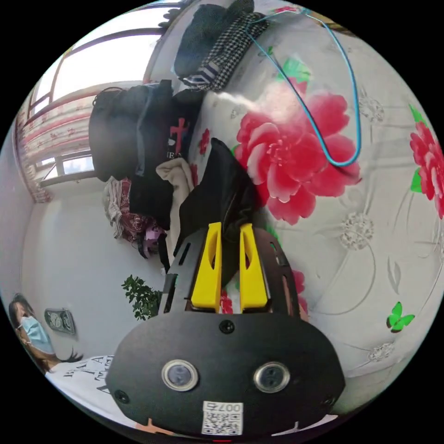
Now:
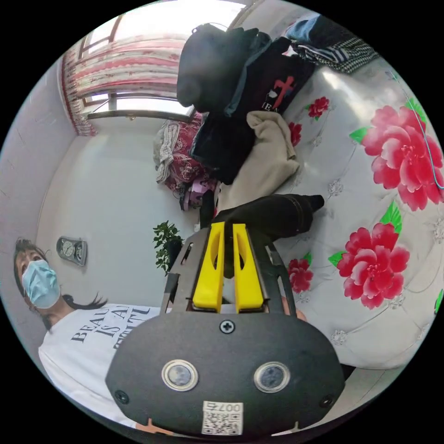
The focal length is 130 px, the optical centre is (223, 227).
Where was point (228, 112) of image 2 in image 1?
[139, 174]
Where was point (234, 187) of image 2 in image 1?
[171, 231]
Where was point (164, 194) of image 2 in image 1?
[125, 247]
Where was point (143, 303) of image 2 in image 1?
hidden
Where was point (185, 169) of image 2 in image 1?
[134, 221]
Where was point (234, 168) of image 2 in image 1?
[165, 216]
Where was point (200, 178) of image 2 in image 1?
[151, 225]
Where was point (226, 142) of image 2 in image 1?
[151, 196]
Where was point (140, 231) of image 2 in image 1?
[114, 289]
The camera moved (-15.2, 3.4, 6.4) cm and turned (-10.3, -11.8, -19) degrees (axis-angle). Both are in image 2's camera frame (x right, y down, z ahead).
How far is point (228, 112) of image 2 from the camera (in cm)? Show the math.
Match in image 1: (139, 174)
Lens distortion: too large to triangulate
Depth by eye ≈ 33.3 cm
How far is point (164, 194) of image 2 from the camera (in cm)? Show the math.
Match in image 1: (125, 247)
Lens distortion: too large to triangulate
Depth by eye ≈ 129.9 cm
